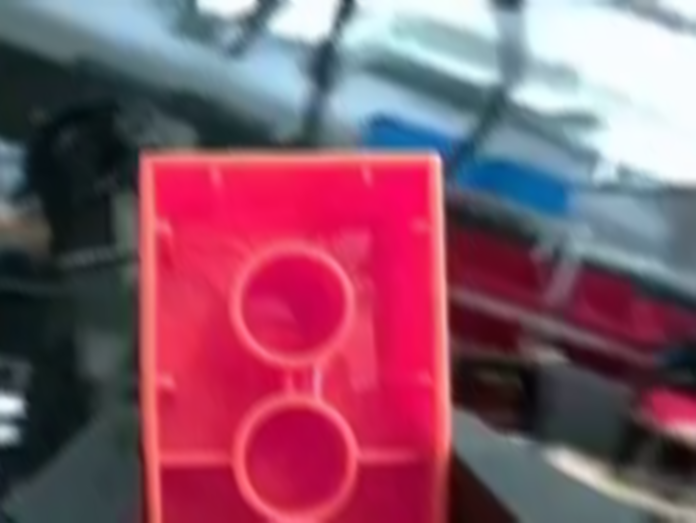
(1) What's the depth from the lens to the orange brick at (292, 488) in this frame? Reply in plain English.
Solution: 9.5 cm or so.
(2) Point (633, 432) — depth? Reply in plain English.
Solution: That's 410.2 cm.
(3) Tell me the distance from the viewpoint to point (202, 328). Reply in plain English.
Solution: 9.7 cm or so.
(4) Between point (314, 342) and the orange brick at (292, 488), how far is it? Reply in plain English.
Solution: 1.6 cm or so.
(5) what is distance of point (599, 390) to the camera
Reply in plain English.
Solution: Approximately 398.8 cm.
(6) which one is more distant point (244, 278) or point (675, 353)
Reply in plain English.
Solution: Point (675, 353) is more distant.
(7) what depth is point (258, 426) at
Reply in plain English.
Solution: Its depth is about 9.6 cm.
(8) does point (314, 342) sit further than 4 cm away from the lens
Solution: Yes
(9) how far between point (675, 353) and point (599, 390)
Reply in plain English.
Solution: Close to 71.8 cm.
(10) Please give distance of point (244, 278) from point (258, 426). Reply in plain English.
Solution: About 1.6 cm.
